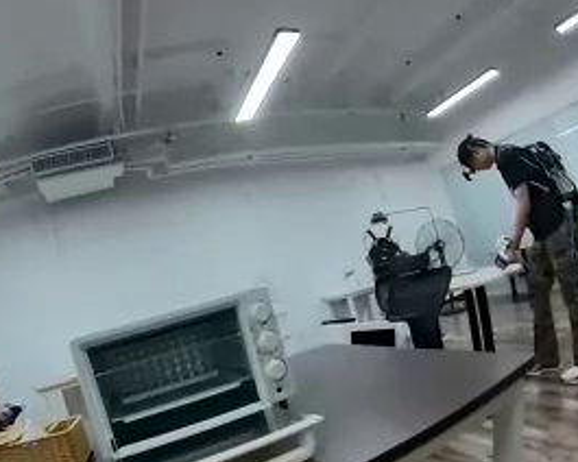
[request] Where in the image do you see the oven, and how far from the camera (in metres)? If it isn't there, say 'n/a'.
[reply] x=182, y=375, 0.76 metres
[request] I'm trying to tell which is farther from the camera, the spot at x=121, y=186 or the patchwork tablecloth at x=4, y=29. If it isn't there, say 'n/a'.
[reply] n/a
